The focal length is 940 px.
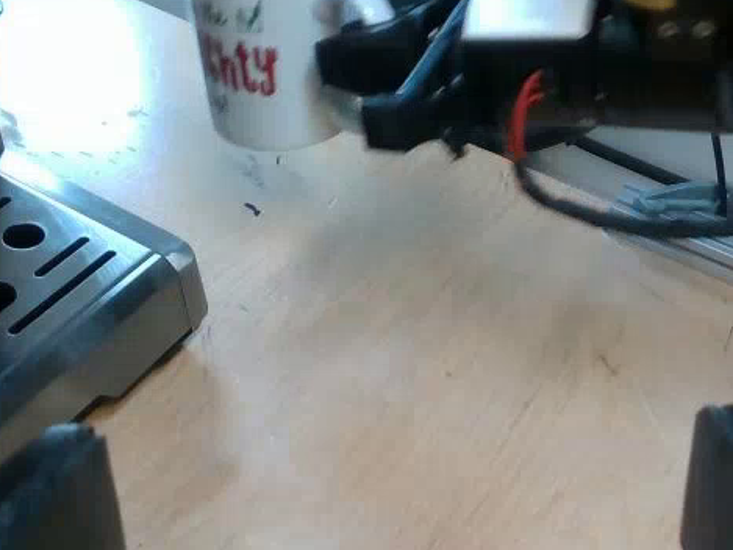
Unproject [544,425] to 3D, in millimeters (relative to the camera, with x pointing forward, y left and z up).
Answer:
(487, -92, -78)

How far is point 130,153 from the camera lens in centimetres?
60.2

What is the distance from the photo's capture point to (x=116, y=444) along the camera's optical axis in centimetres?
44.0

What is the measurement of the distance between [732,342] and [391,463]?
23.2 centimetres

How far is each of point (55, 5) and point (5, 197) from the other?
0.310 m

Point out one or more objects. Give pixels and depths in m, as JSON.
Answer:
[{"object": "slotted drip tray", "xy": [38, 282], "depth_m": 0.429}, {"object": "wooden table", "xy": [457, 392], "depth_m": 0.495}, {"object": "whole mug", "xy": [264, 33], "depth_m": 0.442}]

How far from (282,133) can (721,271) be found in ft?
0.981

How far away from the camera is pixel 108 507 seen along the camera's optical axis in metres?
0.116

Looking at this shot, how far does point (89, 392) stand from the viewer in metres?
0.427

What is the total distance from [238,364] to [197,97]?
0.250 m

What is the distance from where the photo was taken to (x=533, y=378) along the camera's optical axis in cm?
51.1

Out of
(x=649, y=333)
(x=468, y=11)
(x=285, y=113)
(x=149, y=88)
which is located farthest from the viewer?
(x=149, y=88)

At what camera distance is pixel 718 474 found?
10.9cm

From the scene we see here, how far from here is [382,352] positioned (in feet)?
1.669

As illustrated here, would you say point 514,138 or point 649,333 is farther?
point 649,333

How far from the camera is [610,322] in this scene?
1.817ft

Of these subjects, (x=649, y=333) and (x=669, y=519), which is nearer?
(x=669, y=519)

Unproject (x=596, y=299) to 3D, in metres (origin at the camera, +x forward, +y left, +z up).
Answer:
(0.568, -0.138, -0.015)
